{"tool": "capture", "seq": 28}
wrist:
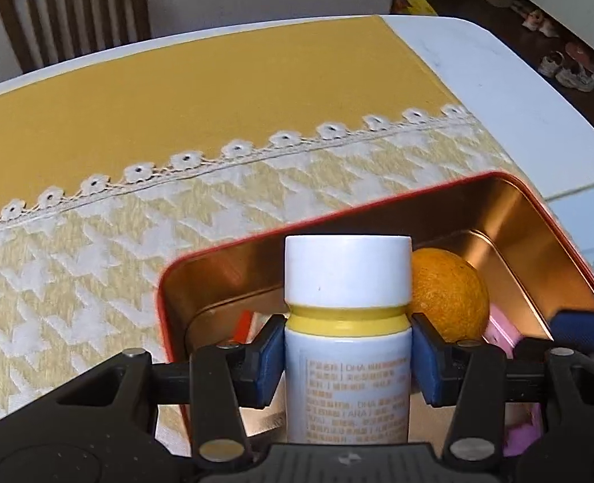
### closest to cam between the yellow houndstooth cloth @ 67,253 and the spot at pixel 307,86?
the yellow houndstooth cloth @ 67,253

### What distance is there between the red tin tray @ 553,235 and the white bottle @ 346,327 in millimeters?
128 mm

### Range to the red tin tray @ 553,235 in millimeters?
183 mm

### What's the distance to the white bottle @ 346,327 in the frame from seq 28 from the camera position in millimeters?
123 mm

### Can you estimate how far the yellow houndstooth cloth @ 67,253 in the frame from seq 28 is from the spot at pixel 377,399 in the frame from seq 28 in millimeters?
218 mm

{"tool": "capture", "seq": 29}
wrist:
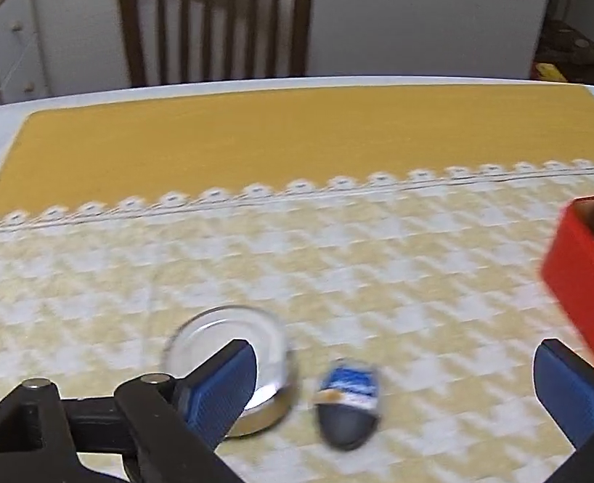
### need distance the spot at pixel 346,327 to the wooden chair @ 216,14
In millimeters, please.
962 mm

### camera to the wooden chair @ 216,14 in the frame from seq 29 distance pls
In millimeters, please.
1108 mm

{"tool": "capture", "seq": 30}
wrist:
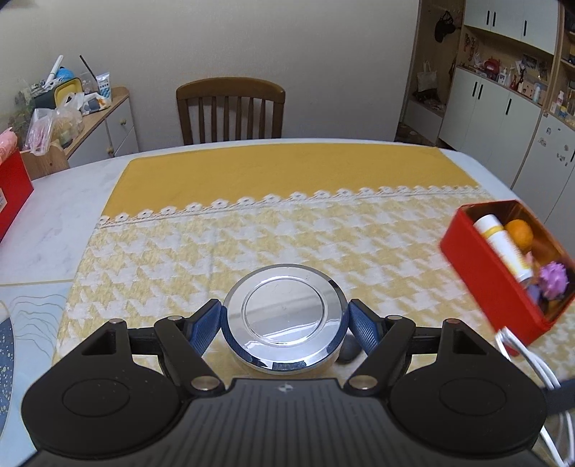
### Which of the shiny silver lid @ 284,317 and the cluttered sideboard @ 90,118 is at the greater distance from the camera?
the cluttered sideboard

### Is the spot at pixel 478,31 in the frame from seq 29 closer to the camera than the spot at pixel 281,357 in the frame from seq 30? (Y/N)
N

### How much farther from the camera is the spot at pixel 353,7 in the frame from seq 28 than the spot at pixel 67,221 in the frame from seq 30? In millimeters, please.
793 mm

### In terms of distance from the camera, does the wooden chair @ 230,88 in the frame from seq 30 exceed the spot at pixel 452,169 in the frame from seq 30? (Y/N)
Y

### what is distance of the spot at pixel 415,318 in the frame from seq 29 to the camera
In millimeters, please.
351 mm

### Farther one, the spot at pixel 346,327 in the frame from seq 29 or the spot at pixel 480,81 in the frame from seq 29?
the spot at pixel 480,81 in the frame from seq 29

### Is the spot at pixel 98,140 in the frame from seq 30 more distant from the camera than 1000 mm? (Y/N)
N

